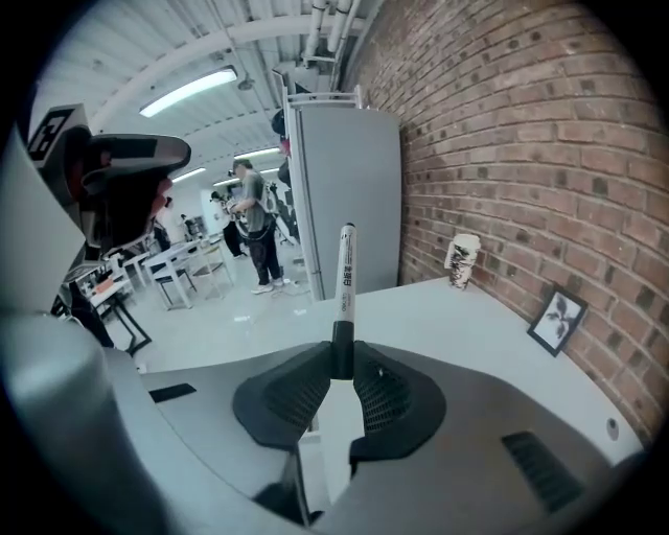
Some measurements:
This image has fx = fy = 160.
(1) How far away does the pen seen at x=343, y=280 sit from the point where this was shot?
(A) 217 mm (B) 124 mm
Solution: (B) 124 mm
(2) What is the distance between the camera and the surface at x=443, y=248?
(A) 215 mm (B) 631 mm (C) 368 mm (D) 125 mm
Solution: (B) 631 mm
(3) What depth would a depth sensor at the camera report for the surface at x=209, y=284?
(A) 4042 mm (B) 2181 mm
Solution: (B) 2181 mm
